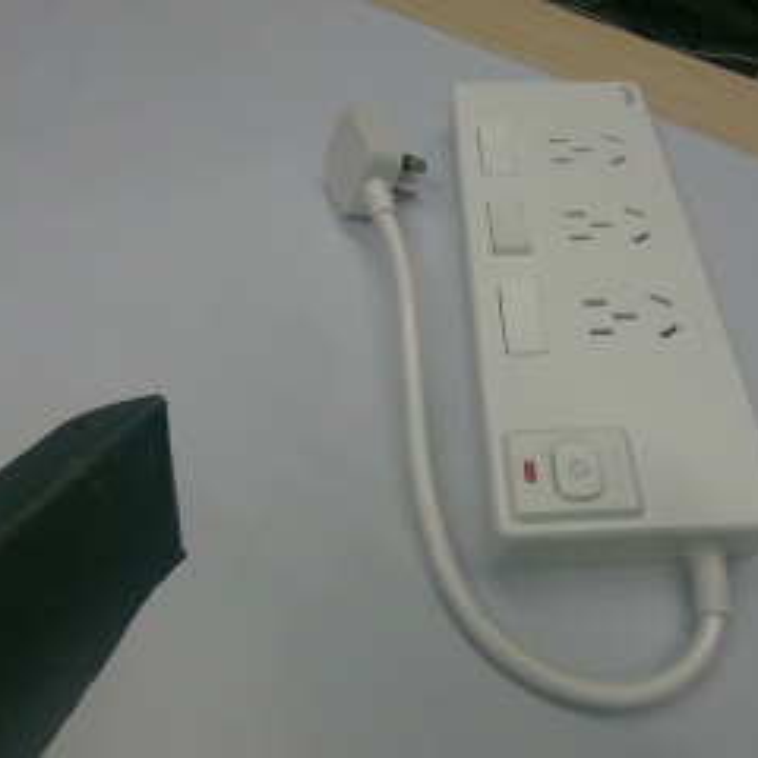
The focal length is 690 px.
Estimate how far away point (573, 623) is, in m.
0.201
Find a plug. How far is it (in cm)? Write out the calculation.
Location: (364, 156)
Edges: (333, 195), (394, 134)
Size in the image = sqrt((394 - 333)**2 + (195 - 134)**2) = 86 px
Actual size ~ 3.6 cm
Depth = focal length * actual size / size in the image = 690 * 3.6 / 86 = 28.9 cm
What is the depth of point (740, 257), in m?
0.286
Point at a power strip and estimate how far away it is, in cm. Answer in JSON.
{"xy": [630, 465], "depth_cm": 20.2}
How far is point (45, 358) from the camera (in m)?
0.249
